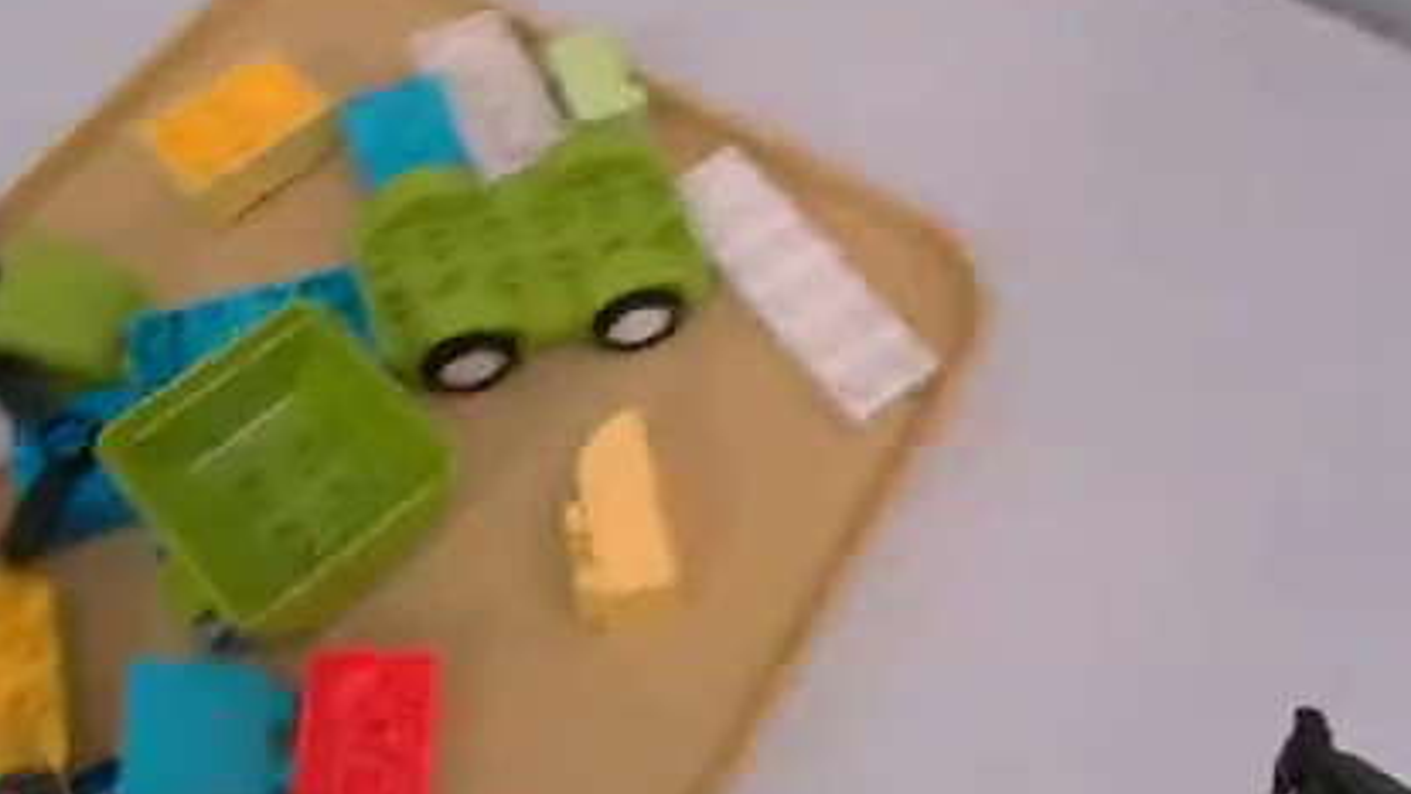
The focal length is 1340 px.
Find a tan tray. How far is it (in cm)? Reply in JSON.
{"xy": [529, 785], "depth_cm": 32.7}
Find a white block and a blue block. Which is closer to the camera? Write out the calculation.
White block: pixel (802, 274), depth ≈ 39.4 cm
Blue block: pixel (209, 730), depth ≈ 30.2 cm
Compare the depths: 30.2 < 39.4
Closer: blue block
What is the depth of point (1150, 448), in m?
0.384
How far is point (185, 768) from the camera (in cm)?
29.5
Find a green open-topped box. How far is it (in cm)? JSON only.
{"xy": [281, 471], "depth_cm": 33.7}
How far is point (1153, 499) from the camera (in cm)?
37.7
